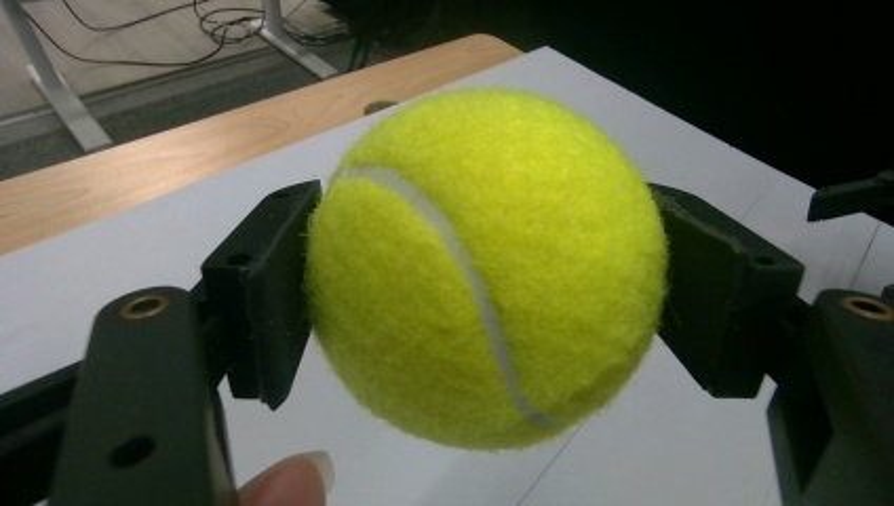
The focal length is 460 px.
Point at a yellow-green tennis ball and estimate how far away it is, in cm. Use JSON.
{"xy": [488, 249], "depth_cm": 7.0}
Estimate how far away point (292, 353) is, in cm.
8.7
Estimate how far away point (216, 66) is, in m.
1.672
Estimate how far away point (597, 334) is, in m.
0.075
